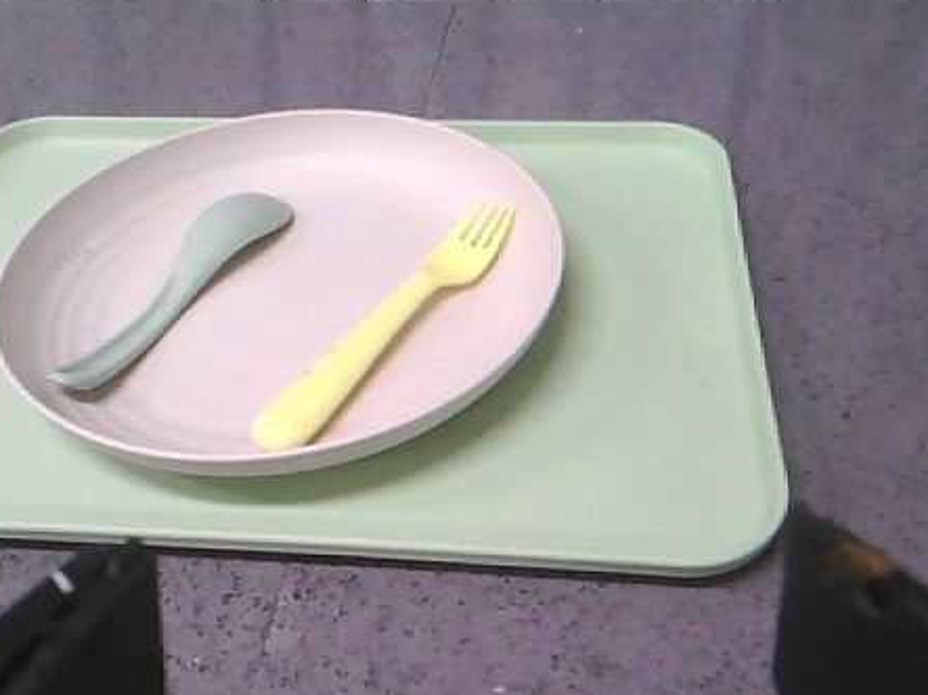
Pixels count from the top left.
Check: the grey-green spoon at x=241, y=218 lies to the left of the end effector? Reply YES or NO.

YES.

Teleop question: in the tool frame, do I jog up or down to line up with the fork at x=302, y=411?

Down.

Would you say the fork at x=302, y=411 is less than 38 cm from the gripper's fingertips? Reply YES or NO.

YES.

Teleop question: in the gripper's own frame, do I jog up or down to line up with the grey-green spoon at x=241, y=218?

Down.

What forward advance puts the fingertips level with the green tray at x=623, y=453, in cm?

Approximately 23 cm.

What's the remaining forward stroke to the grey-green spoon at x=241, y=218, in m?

Approximately 0.35 m.

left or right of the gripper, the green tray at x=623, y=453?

Right.

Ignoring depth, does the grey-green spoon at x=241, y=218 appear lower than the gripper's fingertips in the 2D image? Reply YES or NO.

NO.

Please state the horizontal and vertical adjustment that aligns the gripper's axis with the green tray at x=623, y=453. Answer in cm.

Right 6 cm, then down 10 cm.

